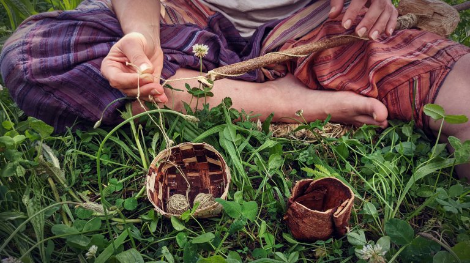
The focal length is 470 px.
The rolled bark container at (x=319, y=209) and the woven bark basket at (x=196, y=175) sit about 0.20 meters from each other.
The woven bark basket at (x=196, y=175) has a width of 0.13 meters.
Edge to edge, the rolled bark container spans 0.10 meters.
